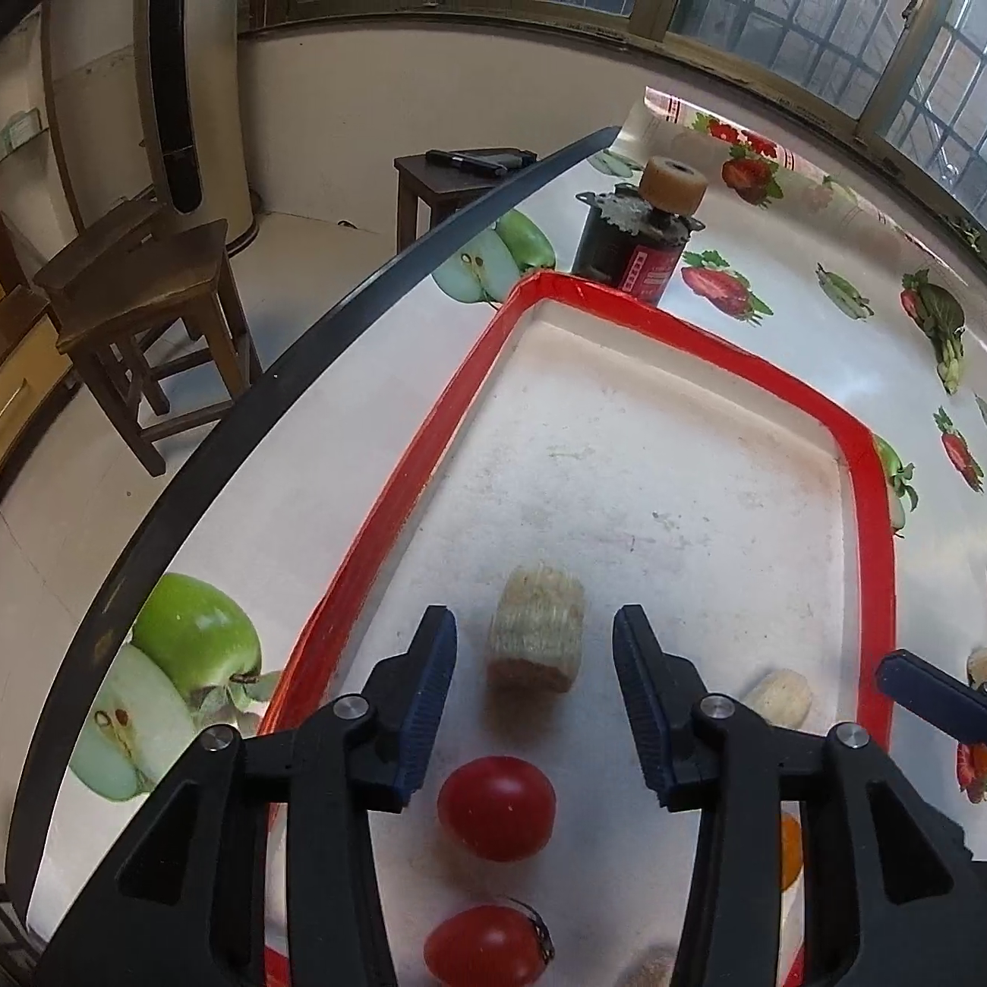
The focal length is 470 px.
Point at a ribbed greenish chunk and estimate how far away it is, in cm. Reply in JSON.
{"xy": [537, 638], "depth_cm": 12.8}
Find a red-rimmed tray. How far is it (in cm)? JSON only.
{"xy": [872, 548], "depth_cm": 18.3}
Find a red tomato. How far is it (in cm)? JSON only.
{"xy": [496, 808], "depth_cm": 10.0}
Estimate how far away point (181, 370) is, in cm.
93.9
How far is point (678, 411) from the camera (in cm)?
21.7
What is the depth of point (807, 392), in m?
0.210
